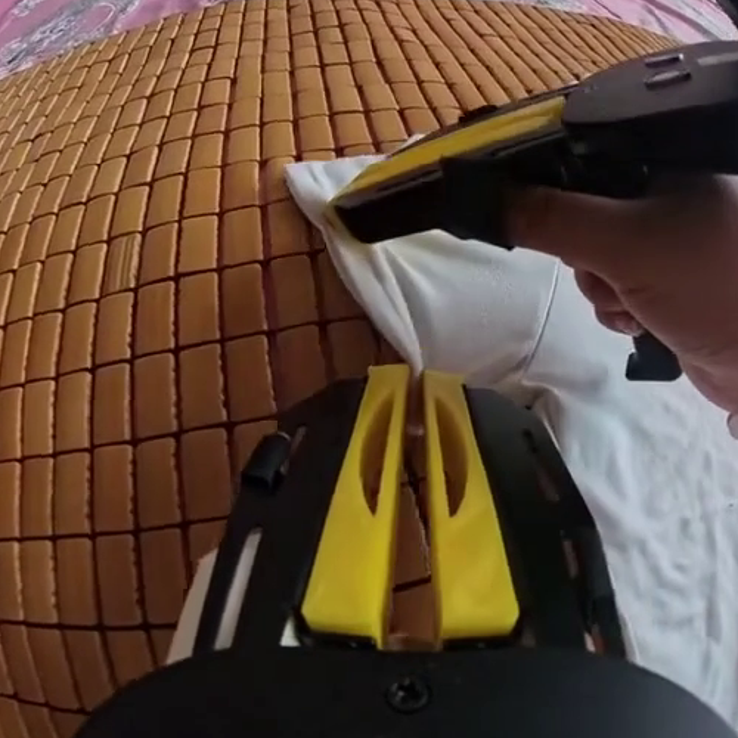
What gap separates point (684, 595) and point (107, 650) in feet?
0.916

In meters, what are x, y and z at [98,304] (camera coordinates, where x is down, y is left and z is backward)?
(-0.037, 0.161, -0.219)

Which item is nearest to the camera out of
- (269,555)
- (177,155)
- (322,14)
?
(269,555)

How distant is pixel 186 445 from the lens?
0.611ft

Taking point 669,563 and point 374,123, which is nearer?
point 669,563

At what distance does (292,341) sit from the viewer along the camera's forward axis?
0.678 ft

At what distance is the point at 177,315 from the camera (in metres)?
0.213

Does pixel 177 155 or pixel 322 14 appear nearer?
pixel 177 155

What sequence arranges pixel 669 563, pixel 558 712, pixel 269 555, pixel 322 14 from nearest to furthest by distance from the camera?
pixel 558 712 → pixel 269 555 → pixel 669 563 → pixel 322 14

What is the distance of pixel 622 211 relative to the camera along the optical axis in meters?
0.087

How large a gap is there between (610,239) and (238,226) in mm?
207

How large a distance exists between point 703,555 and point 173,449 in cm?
27.1

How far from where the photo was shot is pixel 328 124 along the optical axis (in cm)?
27.3

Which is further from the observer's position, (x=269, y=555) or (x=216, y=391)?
(x=216, y=391)

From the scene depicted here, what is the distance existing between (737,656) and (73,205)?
19.97 inches

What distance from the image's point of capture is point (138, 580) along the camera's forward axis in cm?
16.1

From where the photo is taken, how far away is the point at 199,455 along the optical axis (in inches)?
7.26

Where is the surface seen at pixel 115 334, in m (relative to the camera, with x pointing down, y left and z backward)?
(-0.019, 0.140, -0.208)

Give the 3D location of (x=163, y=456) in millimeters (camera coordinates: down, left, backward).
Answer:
(41, 98, -184)

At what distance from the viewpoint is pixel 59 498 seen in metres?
0.175

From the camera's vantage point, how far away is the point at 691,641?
14.0cm

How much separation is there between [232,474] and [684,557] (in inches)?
8.86

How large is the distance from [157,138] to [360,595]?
341 millimetres
